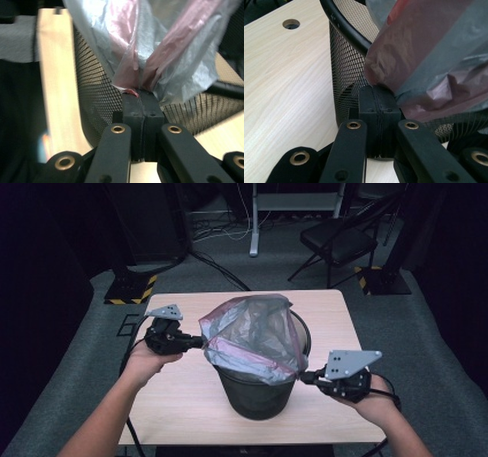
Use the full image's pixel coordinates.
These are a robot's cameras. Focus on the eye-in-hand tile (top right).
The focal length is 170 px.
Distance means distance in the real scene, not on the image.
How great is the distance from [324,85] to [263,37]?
0.230 meters

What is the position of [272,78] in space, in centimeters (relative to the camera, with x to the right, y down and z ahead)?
(-21.9, -3.1, 37.4)

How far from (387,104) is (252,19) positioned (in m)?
1.671

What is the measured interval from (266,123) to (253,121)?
2.5cm

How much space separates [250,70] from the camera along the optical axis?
0.374 m

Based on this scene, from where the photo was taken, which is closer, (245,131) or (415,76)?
(415,76)

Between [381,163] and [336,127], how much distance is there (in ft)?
0.366

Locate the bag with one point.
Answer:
(442,57)

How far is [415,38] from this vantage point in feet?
0.354

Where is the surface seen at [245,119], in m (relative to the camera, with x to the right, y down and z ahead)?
(-0.238, 0.056, 0.313)

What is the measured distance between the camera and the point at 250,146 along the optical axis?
291 millimetres

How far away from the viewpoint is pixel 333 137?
0.326 meters

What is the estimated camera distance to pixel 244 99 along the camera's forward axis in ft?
1.099

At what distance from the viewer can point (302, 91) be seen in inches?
14.53

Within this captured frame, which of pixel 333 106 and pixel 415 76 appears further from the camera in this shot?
pixel 333 106

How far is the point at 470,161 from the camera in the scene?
5.7cm

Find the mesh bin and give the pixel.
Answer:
[348,72]

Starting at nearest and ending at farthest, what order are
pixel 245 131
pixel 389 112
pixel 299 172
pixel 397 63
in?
pixel 299 172 < pixel 389 112 < pixel 397 63 < pixel 245 131

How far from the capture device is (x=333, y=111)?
35.7cm
